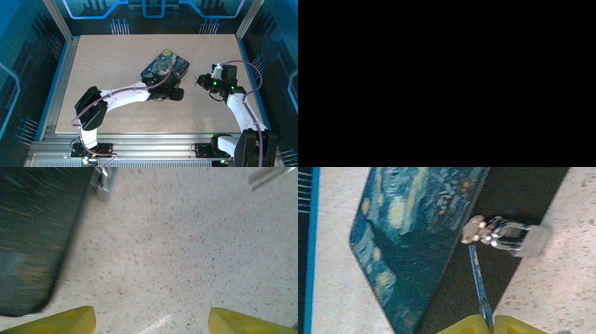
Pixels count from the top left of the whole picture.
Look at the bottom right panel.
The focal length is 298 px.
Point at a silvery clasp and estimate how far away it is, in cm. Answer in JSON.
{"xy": [506, 237], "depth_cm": 22.9}
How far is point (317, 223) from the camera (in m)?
0.746
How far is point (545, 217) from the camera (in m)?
0.259
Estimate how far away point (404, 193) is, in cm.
26.5
